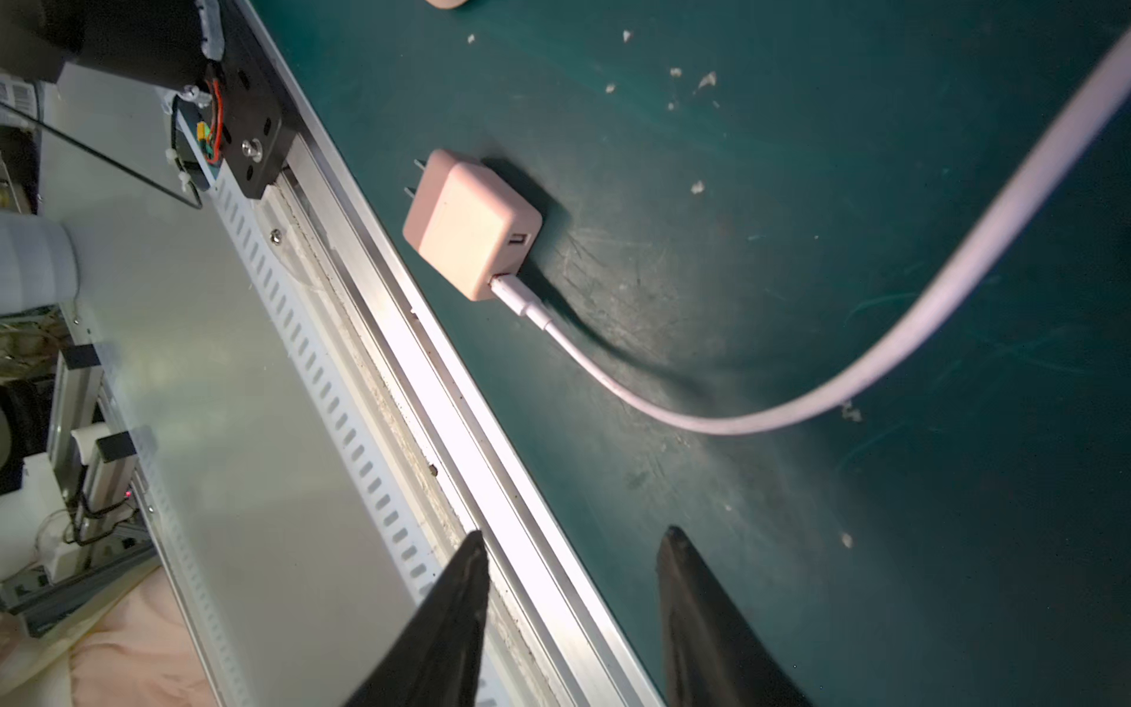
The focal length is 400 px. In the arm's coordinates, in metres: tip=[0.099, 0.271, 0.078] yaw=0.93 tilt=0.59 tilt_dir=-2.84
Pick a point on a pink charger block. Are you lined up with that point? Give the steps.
Pink charger block: pixel (472, 225)
Going straight down, the gripper lands at: (655, 444)
Offset right in the image ≈ -0.066 m
Offset up in the image ≈ 0.080 m
Image right, in the arm's axes = (cos(yaw), sin(yaw)) = (cos(0.93), sin(0.93)) = (0.598, 0.802)
Image up, in the arm's axes = (-sin(yaw), cos(yaw)) = (-0.802, 0.598)
Move = offset right * image right + offset up * image up = -0.066 * (0.598, 0.802) + 0.080 * (-0.802, 0.598) = (-0.104, -0.005) m
Goal = tip + move = (0.099, 0.271) + (-0.104, -0.005) = (-0.005, 0.266) m
Distance to move = sqrt((-0.104)^2 + (-0.005)^2) = 0.104 m
Lined up (within 0.02 m)? 0.104 >= 0.02, so no
